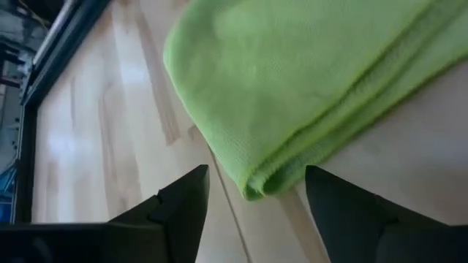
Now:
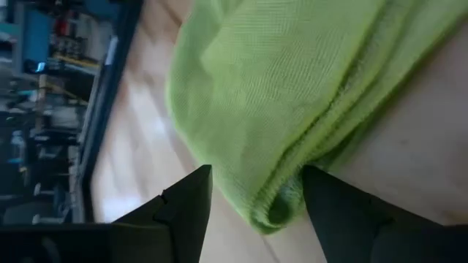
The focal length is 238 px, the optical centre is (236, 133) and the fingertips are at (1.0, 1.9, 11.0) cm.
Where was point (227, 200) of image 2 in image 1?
[220, 162]
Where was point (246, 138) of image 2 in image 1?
[254, 111]
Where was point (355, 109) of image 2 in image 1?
[360, 111]
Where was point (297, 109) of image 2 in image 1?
[308, 98]
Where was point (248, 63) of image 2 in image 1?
[267, 39]
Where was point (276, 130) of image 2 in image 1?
[286, 112]
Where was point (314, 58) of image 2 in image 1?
[334, 54]
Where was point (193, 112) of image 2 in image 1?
[195, 72]
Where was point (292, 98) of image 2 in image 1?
[305, 85]
